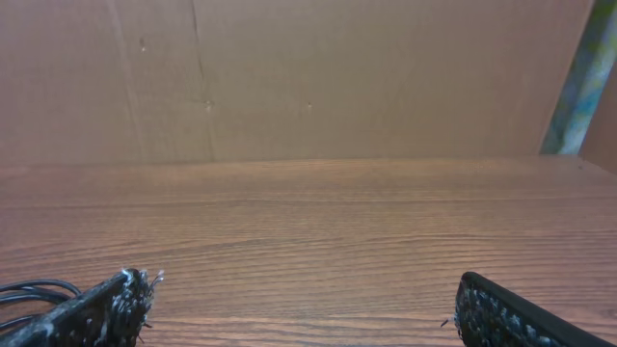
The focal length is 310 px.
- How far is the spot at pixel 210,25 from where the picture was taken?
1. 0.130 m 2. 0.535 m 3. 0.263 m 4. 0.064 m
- 2
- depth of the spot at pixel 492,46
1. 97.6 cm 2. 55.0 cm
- 2
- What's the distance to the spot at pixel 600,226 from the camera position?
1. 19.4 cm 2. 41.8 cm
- 2
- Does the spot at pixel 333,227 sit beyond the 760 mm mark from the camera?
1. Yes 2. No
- 2
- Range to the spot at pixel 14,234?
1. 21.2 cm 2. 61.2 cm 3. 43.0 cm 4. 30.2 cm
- 3
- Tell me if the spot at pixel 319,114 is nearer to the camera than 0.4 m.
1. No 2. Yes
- 1
